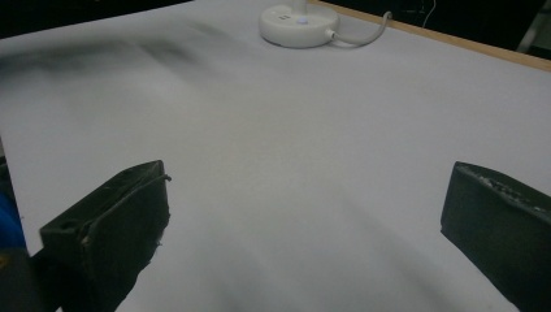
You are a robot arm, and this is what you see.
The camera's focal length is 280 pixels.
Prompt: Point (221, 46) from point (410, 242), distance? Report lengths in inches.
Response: 13.5 inches

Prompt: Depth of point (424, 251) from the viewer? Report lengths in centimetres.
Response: 16.9 centimetres

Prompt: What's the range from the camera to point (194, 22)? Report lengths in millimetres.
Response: 469 millimetres

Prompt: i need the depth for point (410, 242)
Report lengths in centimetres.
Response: 17.3 centimetres

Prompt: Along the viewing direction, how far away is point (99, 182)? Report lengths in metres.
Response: 0.211 metres

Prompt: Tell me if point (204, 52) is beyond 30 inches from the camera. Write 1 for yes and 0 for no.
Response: 0

